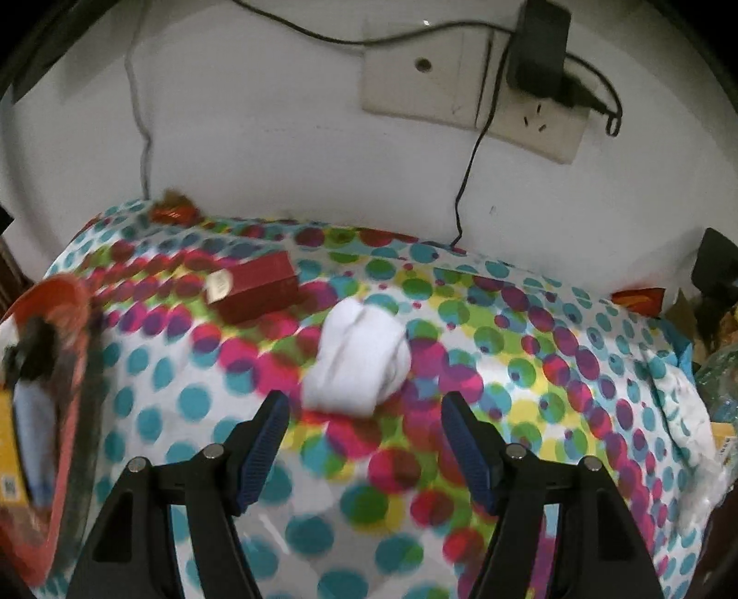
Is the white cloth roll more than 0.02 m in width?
Yes.
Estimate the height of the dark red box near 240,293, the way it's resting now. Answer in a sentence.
I'd say 0.028 m.
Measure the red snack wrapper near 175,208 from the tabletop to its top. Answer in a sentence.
Its top is 0.030 m up.
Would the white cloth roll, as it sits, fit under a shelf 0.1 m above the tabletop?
Yes.
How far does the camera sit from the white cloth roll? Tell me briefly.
0.128 m, roughly.
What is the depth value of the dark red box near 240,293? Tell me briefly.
Close to 0.173 m.
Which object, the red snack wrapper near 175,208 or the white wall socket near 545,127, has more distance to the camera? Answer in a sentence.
That's the red snack wrapper.
